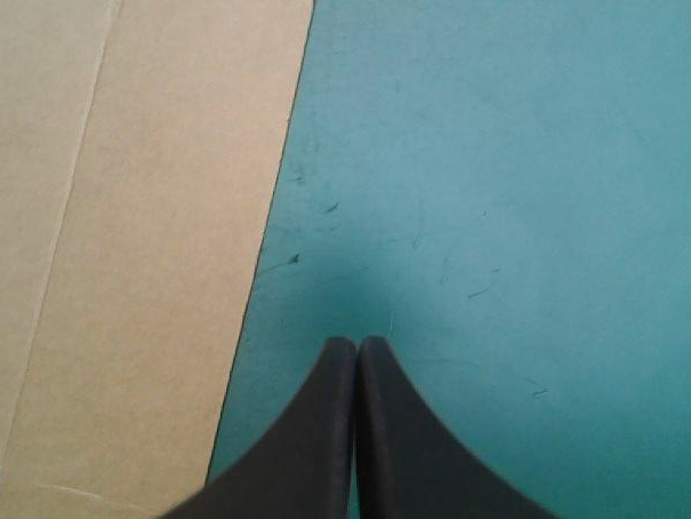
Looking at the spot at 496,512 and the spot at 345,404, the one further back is the spot at 345,404.
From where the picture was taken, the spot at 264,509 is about 6.4 cm away.
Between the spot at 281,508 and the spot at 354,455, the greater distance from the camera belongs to the spot at 354,455.
